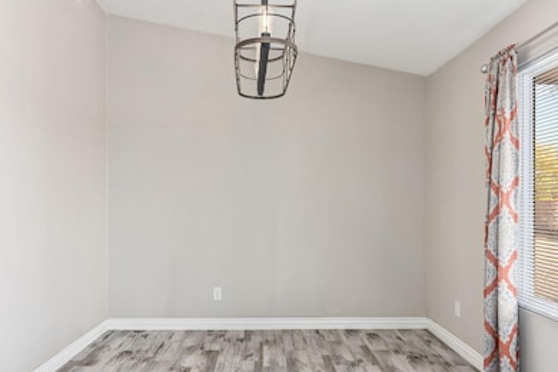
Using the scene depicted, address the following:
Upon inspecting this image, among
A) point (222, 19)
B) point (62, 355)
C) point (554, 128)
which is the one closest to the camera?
point (554, 128)

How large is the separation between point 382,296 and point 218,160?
2.23 metres

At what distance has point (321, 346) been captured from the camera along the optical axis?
4455 millimetres

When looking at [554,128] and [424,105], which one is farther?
[424,105]

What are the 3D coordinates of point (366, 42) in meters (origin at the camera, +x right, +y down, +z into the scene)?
(0.80, -1.31, 4.58)

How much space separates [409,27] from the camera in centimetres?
410

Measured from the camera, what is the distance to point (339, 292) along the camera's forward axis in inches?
202

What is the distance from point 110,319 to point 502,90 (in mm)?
4106

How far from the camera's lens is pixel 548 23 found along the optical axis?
3.07 meters

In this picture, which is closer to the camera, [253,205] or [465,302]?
[465,302]

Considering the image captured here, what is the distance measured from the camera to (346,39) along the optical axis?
15.1ft

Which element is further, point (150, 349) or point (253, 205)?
point (253, 205)

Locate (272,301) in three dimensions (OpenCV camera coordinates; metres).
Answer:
(-0.07, 1.20, 5.08)

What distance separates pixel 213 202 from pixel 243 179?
0.39 meters

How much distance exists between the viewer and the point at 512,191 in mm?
3275

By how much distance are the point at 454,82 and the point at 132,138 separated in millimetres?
3169

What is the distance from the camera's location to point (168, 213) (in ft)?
16.6

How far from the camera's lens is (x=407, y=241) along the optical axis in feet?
17.1

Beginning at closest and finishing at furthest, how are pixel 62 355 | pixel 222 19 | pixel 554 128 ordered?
pixel 554 128 < pixel 62 355 < pixel 222 19

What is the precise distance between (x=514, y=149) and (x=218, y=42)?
10.3 ft

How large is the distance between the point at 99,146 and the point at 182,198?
3.16ft

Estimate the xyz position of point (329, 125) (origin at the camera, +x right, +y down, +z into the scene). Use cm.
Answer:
(53, -63, 519)

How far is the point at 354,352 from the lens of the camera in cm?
429
